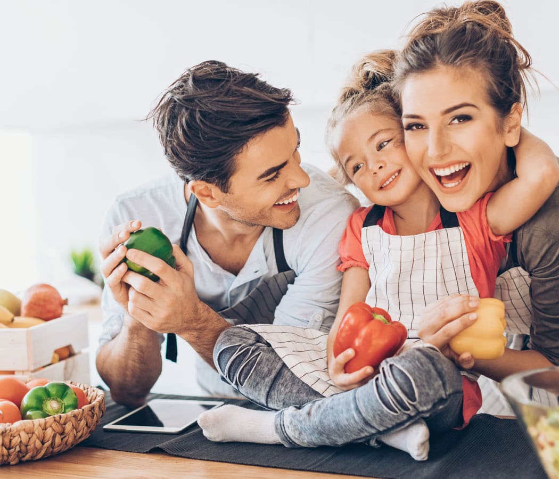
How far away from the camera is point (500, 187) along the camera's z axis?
52.1 inches

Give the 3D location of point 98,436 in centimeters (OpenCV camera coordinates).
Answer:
(-36, 39, 126)

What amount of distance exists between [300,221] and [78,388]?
0.65 m

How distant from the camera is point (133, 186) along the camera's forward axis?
361 cm

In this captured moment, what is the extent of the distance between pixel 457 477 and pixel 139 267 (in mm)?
690

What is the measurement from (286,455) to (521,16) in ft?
6.77

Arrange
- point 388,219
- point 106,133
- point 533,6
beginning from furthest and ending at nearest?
point 106,133, point 533,6, point 388,219

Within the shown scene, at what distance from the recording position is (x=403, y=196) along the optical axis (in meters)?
1.38

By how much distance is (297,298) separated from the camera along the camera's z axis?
1.54 m

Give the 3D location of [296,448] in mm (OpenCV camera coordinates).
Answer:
(29, 367, 1115)

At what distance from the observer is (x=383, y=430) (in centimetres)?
100

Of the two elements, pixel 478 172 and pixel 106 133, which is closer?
pixel 478 172

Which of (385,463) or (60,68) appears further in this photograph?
(60,68)

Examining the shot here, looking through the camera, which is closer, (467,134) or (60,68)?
(467,134)

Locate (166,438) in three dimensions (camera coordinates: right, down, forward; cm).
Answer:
(-22, 38, 123)

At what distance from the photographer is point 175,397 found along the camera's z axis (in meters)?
1.56

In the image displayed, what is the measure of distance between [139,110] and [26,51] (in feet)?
1.89

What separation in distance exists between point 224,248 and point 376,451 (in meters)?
0.76

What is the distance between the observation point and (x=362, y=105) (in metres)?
1.46

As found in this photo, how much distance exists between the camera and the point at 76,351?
1.64m

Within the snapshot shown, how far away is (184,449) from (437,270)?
63 centimetres

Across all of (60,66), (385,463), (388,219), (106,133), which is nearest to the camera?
(385,463)

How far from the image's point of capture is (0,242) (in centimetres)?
379
